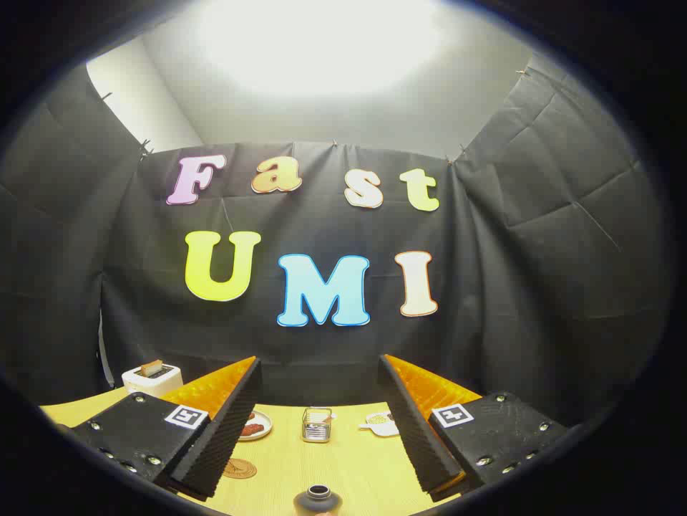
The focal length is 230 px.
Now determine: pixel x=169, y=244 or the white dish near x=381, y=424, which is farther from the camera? Pixel x=169, y=244.
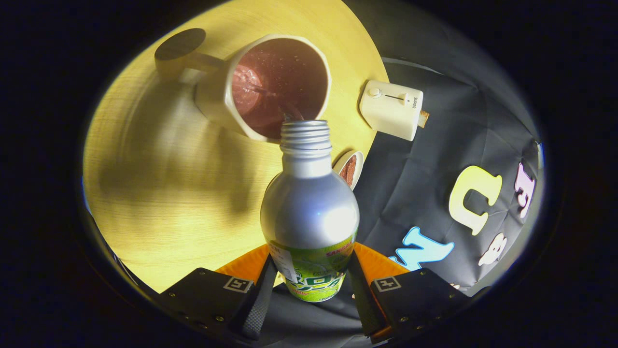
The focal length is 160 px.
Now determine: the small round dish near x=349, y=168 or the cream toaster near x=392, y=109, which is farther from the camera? The small round dish.
